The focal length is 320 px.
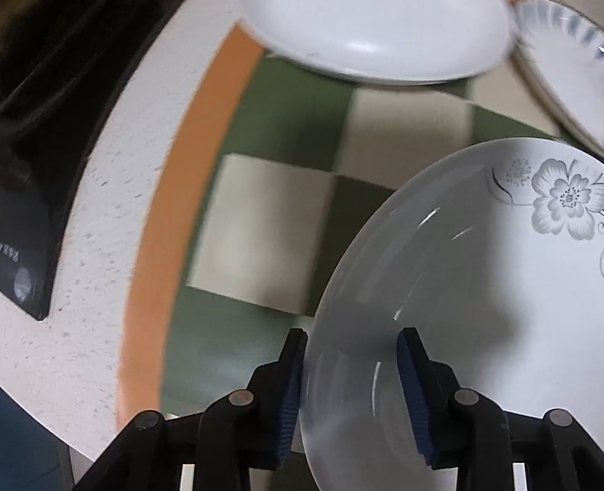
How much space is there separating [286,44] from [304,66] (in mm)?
21

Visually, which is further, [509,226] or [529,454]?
[509,226]

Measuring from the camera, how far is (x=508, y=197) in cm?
11.7

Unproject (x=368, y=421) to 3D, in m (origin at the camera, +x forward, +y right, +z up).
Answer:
(0.119, 0.026, -0.074)

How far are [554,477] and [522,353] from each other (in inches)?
3.95

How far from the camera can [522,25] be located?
0.625ft

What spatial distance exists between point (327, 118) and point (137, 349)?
18.6 centimetres

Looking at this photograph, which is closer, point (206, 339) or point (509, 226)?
point (509, 226)

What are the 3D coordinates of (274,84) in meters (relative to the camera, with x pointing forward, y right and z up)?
(0.196, -0.021, 0.108)

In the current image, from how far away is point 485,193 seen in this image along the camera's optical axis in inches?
4.54

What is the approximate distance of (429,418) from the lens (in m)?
0.067

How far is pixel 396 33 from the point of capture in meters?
0.199

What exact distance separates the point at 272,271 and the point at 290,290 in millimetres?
14

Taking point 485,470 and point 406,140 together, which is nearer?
point 485,470

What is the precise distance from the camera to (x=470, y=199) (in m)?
0.116

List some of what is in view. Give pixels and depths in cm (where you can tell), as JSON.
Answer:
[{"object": "grey-flower plate", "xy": [515, 274], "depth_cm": 12.6}, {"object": "black cooktop", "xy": [34, 105]}, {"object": "pink-flower plate", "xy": [375, 33], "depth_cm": 20.0}]

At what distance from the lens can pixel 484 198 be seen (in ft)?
0.382

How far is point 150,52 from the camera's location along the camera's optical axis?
0.211 metres
